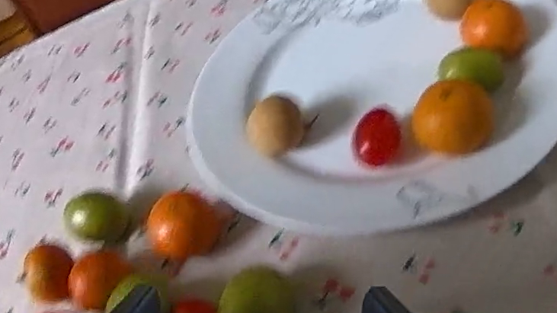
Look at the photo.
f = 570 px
For my lab report, what is the width of the red cherry tomato at (377, 135)? A rough figure will do.
Around 2 cm, I'd say.
For this image, determine the depth of the green fruit at (258, 297). A rough figure will do.
It's roughly 20 cm from the lens.
Which is the far one, the red cherry tomato at (377, 135) or the white plate?
It's the white plate.
